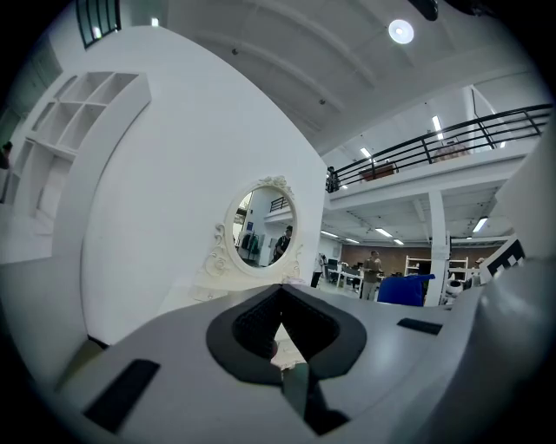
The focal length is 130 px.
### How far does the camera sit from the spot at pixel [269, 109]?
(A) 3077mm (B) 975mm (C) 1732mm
B

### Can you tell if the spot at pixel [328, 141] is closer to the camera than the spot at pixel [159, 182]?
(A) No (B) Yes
A

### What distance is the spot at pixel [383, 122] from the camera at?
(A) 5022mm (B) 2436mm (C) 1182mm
B

